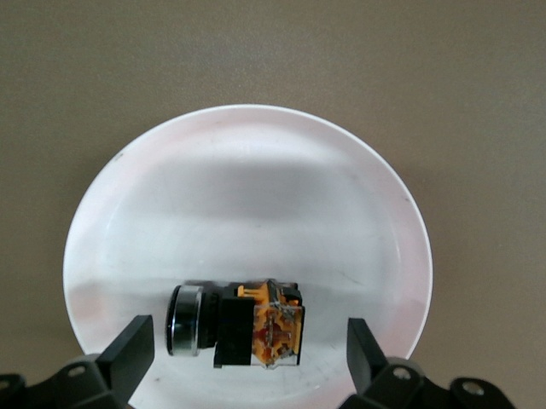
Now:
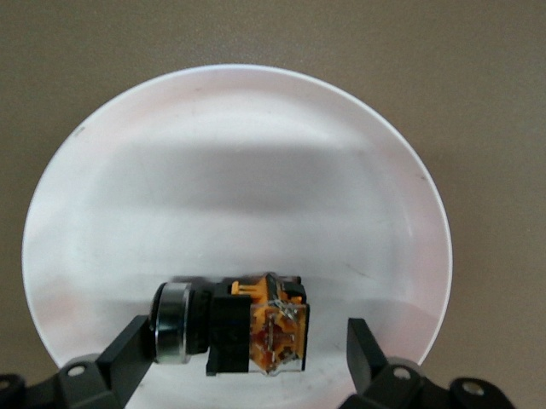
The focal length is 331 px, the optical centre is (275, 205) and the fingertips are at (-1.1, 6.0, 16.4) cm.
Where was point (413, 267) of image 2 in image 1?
[399, 276]
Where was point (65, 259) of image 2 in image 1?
[97, 265]
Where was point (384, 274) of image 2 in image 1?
[374, 282]
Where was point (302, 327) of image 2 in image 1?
[298, 326]
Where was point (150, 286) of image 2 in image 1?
[168, 289]
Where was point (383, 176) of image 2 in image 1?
[373, 197]
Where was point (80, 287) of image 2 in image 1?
[108, 289]
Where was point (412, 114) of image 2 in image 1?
[399, 144]
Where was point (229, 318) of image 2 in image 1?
[235, 317]
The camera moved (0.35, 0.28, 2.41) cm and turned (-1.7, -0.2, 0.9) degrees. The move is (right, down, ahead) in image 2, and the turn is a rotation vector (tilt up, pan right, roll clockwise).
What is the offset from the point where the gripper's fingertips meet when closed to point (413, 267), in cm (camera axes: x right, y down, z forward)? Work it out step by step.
Same point in image 1: (399, 276)
Lens distortion: small
Without the rotation = (399, 276) rotated by (1.7, 0.2, -0.9) degrees = (401, 264)
Parallax in x = 401 - 413 = -12 px
Pixels from centre = 401 - 275 = 126 px
Depth = (focal length * move right - pixels from centre * move ahead) / parallax = (331 * 0.35 - 126 * 2.41) / (-12) = (115.85 - 303.66) / (-12) = -187.81 / (-12) = 15.7 cm
Right of the camera = (x - centre x) * depth / focal length = (413 - 275) * 15.7 / 331 = 6.5 cm
Down from the camera = (y - centre y) * depth / focal length = (267 - 205) * 15.7 / 331 = 2.9 cm
Offset = (right, down, depth) - fingertips = (6.5, 2.9, 15.7) - (-1.1, 6.0, 16.4) = (7.6, -3.1, -0.7) cm
Would the fingertips close on that exact spot? no
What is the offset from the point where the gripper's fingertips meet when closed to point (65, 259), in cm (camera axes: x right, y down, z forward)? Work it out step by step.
Same point in image 1: (97, 265)
Lens distortion: small
Without the rotation = (97, 265) rotated by (1.7, 0.2, -0.9) degrees = (100, 258)
Parallax in x = 100 - 65 = 35 px
Pixels from centre = 100 - 275 = -175 px
Depth = (focal length * move right - pixels from centre * move ahead) / parallax = (331 * 0.35 - (-175) * 2.41) / 35 = (115.85 - (-421.75)) / 35 = 537.6 / 35 = 15.4 cm
Right of the camera = (x - centre x) * depth / focal length = (65 - 275) * 15.4 / 331 = -9.8 cm
Down from the camera = (y - centre y) * depth / focal length = (259 - 205) * 15.4 / 331 = 2.5 cm
Offset = (right, down, depth) - fingertips = (-9.8, 2.5, 15.4) - (-1.1, 6.0, 16.4) = (-8.7, -3.5, -1.0) cm
Would the fingertips close on that exact spot? no
